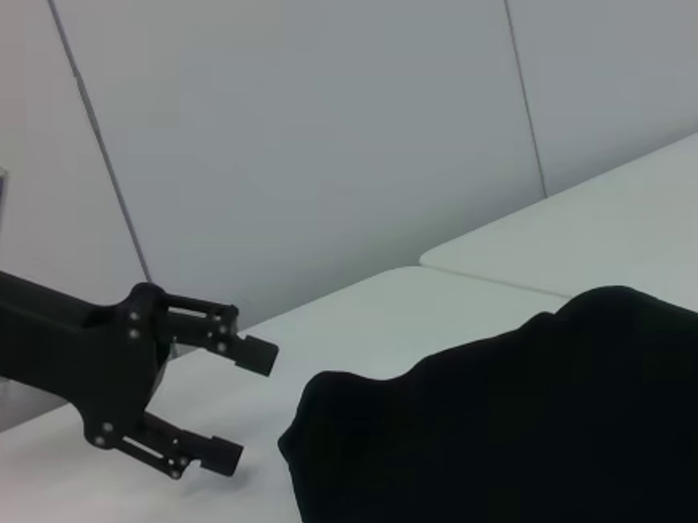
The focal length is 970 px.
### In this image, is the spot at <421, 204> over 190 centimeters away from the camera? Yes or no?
No.

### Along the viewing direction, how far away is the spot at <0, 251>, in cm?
I'd estimate 78.4 centimeters.

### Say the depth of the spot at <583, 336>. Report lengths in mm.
Maybe 588 millimeters.

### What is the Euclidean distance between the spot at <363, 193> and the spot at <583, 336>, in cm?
Somewhere around 35.6 centimeters.

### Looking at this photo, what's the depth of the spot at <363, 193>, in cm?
Approximately 90.1 centimeters.

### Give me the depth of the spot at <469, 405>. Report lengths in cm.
Around 53.3 centimeters.

